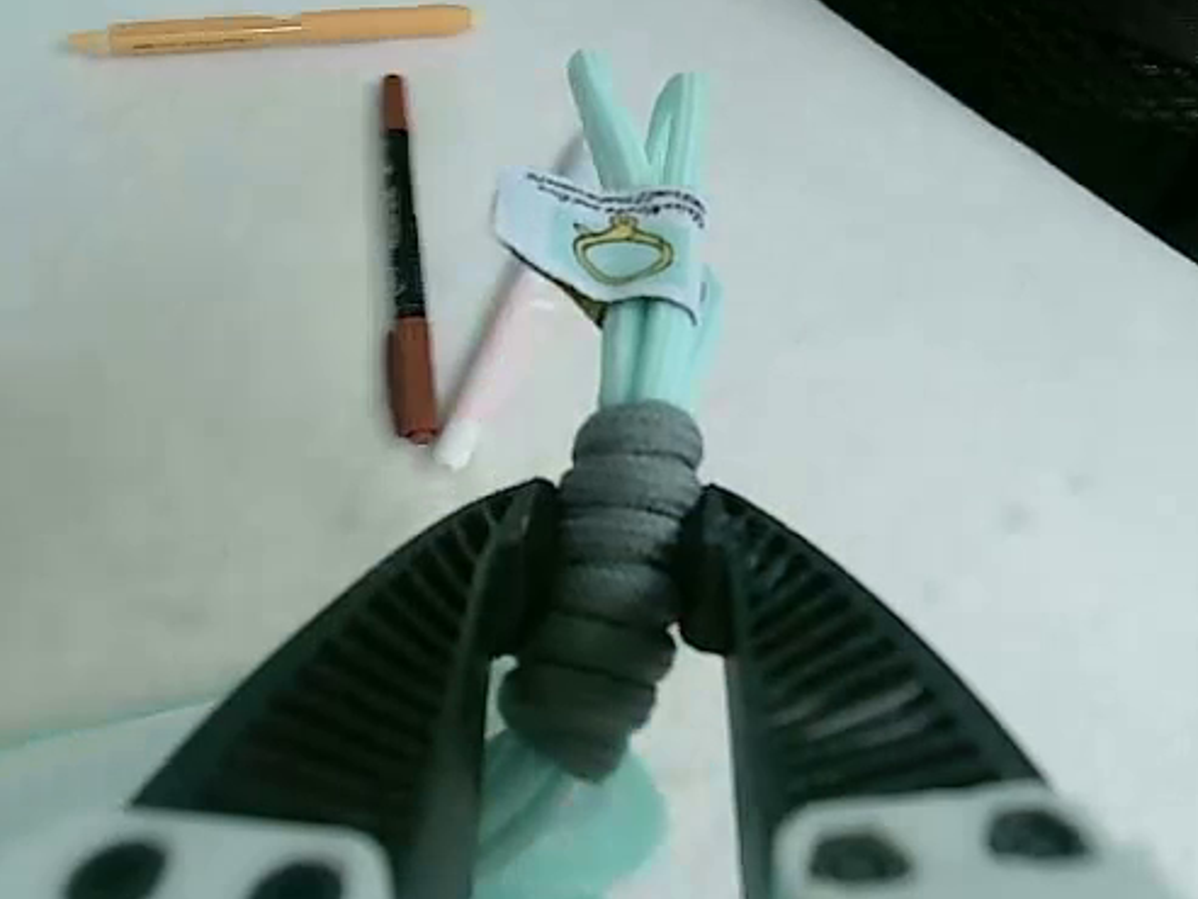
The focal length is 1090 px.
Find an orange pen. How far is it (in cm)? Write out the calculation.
Position in the image: (275, 27)
Edge pixels: (69, 42), (474, 19)
Apparent size = sqrt((474 - 69)**2 + (42 - 19)**2) = 406 px
Real size ~ 13.8 cm
Distance from the camera = focal length * real size / apparent size = 1090 * 13.8 / 406 = 37.0 cm
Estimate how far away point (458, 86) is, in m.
0.41
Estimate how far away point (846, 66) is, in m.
0.45
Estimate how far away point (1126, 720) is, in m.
0.36
